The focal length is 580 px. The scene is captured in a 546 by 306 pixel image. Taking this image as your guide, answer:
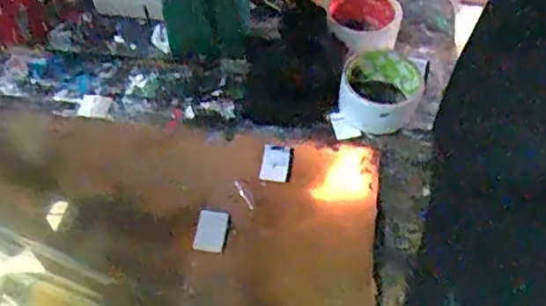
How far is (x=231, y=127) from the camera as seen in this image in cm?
64.9

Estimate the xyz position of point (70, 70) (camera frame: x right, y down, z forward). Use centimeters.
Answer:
(-23.8, -9.7, 68.6)

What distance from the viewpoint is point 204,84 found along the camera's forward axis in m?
0.664

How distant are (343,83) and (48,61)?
35.3 centimetres

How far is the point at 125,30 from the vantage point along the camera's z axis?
722 millimetres

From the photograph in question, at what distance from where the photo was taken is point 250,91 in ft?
2.196

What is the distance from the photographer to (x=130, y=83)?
2.226 ft

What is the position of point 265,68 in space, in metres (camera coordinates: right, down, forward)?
(-0.009, -0.098, 0.670)

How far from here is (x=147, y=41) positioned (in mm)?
707

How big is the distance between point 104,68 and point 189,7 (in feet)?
0.424

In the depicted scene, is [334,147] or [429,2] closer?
[334,147]

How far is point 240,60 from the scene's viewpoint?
0.673m

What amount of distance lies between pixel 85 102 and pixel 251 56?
0.642 ft

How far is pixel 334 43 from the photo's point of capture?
676 millimetres

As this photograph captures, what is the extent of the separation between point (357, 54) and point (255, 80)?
12.0 cm

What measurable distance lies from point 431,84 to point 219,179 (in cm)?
26.7

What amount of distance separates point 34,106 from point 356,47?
374 mm

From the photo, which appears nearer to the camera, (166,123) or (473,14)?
(166,123)

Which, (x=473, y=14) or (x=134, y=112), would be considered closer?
(x=134, y=112)

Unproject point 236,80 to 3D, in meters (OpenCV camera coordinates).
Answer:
(-0.042, -0.083, 0.667)

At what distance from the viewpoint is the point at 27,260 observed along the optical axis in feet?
2.553
